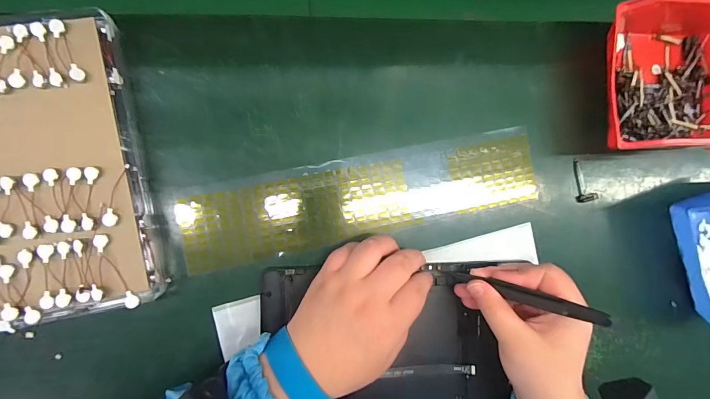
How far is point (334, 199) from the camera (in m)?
0.304
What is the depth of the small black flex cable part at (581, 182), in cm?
33.8
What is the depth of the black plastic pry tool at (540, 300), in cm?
27.3
